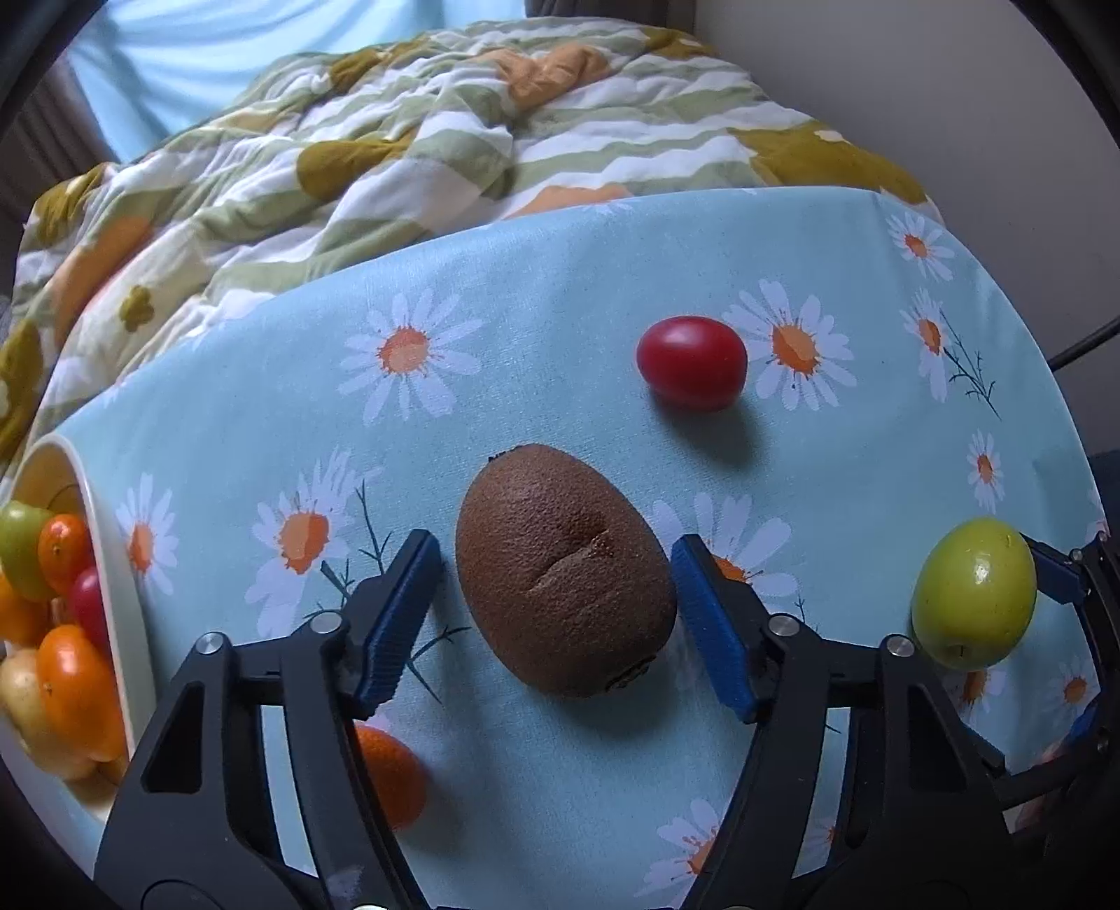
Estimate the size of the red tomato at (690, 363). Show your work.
Physical size ~ 2.8 cm
Endpoints: (685, 406), (697, 316)
Size in pixels = sqrt((697 - 685)**2 + (406 - 316)**2) = 91 px
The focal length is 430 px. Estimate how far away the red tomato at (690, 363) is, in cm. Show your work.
Depth = focal length * physical size / size in pixels = 430 * 2.8 / 91 = 13.2 cm
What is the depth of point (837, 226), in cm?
17.7
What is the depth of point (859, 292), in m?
0.161
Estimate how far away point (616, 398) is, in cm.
14.0
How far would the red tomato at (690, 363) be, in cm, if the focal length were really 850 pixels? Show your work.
Depth = focal length * physical size / size in pixels = 850 * 2.8 / 91 = 26.2 cm
